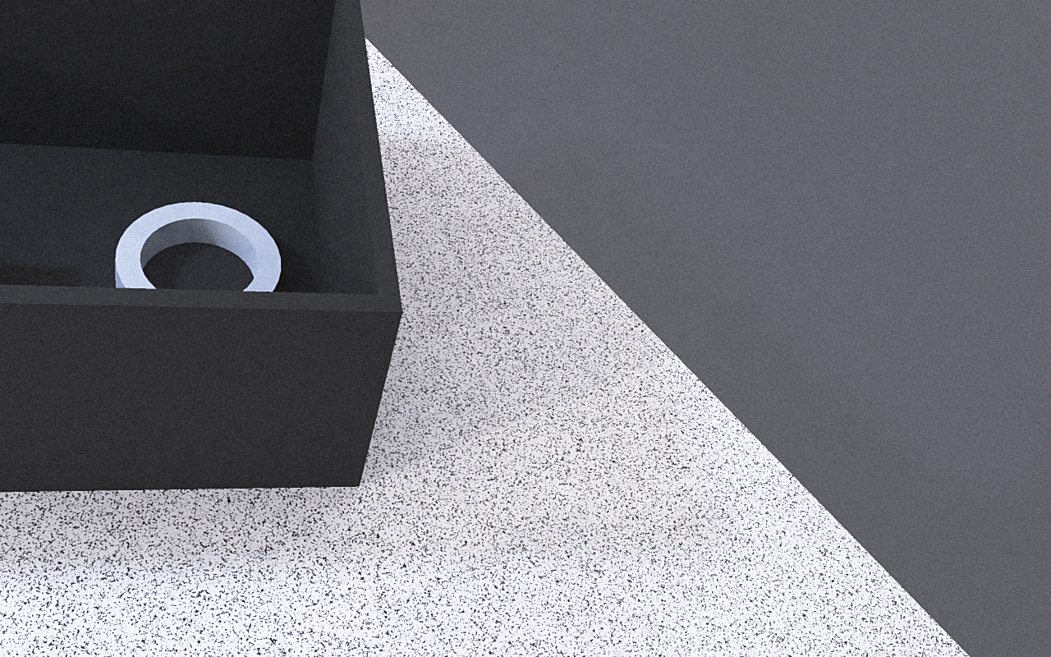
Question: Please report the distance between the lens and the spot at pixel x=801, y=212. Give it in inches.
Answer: Roughly 84.8 inches from the viewpoint.

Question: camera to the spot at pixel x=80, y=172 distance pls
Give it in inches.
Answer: 36.1 inches, roughly.

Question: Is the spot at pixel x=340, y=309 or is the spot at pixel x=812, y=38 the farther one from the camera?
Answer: the spot at pixel x=812, y=38

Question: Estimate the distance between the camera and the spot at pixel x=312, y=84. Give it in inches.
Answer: Somewhere near 36.3 inches.

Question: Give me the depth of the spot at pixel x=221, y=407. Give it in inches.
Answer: About 28.4 inches.

